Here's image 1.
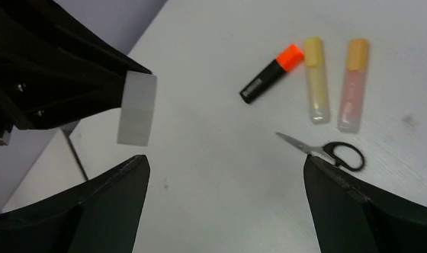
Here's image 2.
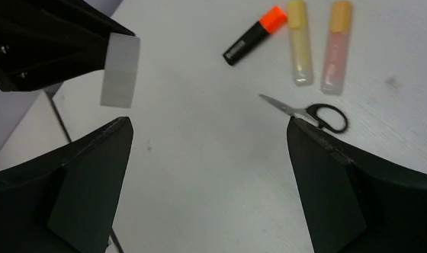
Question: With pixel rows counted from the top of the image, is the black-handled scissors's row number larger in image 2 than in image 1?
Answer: no

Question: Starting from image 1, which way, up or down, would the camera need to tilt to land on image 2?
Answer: down

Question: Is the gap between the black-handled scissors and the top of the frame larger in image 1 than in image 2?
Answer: yes

